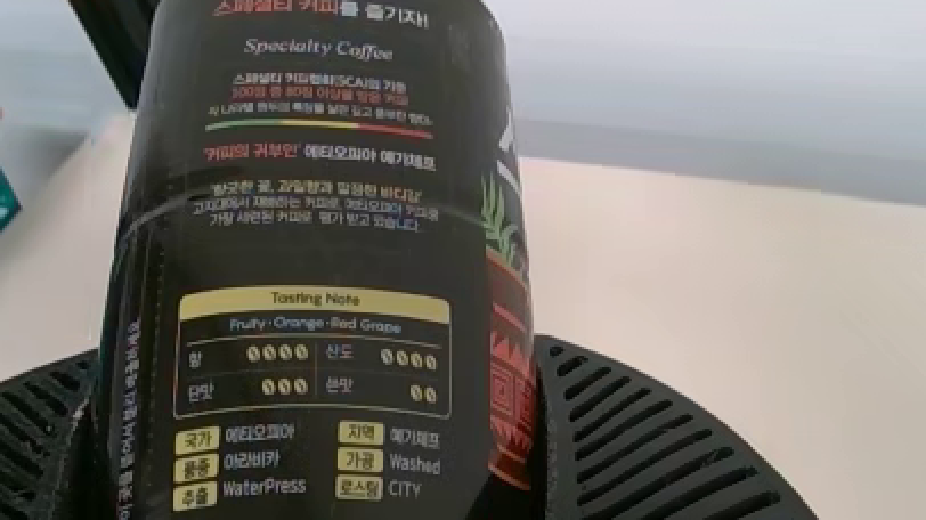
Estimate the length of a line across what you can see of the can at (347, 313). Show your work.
Physical size ≈ 5.0 cm
Edges: (111, 298), (530, 326)
Size in the image = √((530 - 111)² + (326 - 298)²) = 420 px
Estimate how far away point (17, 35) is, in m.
0.654
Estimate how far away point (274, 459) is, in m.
0.092
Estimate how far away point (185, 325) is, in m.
0.099
